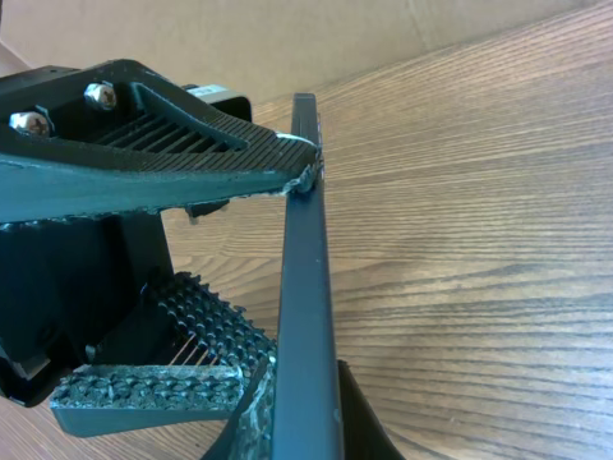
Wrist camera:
What's the distance from my viewpoint to the spot at column 567, row 274?
about 25.6 cm

What is the true 3D distance from the spot at column 252, row 101 to the spot at column 567, row 274?
about 48.9 cm

how far is it the spot at column 580, row 137 to the spot at column 356, row 256
about 19.3 cm

Give me the direct distance from the spot at column 483, row 237 to the spot at column 547, row 417.
about 12.6 cm

is the spot at column 356, row 256 behind the spot at column 483, row 237 depth-wise
(yes/no)
yes

Does the spot at column 234, row 329 or the spot at column 580, row 137 sit farther from the camera?
the spot at column 580, row 137

More than 50 cm between the camera and the spot at column 547, row 417? (yes/no)
no

How far is the spot at column 252, row 101 from me, looking through this camera?
about 61.8 cm

